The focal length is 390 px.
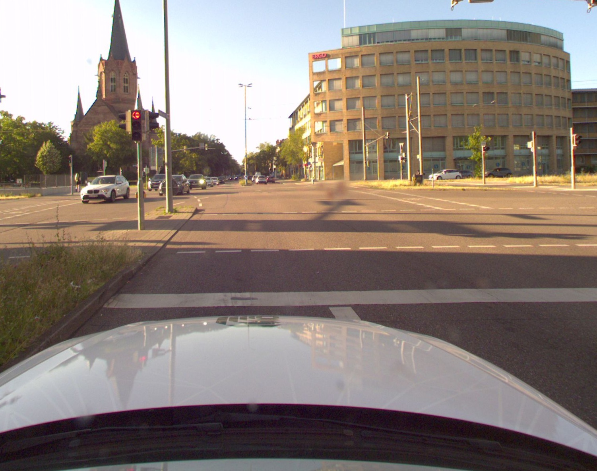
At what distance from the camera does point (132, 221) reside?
11.8 m

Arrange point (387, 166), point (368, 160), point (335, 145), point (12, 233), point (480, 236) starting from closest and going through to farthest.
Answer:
point (480, 236) < point (12, 233) < point (368, 160) < point (387, 166) < point (335, 145)

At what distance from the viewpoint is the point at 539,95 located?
6953 cm

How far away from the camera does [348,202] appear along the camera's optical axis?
17.3 meters

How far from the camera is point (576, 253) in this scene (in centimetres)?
750

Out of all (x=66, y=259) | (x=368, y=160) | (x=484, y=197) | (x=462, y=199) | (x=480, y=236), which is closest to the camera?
(x=66, y=259)

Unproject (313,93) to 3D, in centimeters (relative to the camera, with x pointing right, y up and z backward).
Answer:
(240, 2430, -6505)

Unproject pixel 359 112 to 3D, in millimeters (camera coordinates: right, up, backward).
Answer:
(9921, 20172, -63968)

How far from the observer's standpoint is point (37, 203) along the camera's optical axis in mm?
22295

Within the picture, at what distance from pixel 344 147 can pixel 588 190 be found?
44.4m

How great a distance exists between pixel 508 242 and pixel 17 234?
40.2 ft

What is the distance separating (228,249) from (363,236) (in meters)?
3.18

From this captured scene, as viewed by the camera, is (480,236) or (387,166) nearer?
(480,236)

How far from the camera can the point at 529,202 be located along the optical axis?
17.1 meters

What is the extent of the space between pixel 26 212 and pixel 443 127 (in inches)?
2436

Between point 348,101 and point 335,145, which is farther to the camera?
point 335,145

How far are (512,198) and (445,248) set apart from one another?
42.0 ft

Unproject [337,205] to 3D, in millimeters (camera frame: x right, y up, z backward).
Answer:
(1500, 1252, -16024)

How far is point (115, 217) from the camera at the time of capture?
13.2 meters

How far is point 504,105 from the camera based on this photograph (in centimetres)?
6621

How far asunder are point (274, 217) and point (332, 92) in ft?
188

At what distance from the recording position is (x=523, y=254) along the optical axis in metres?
7.43
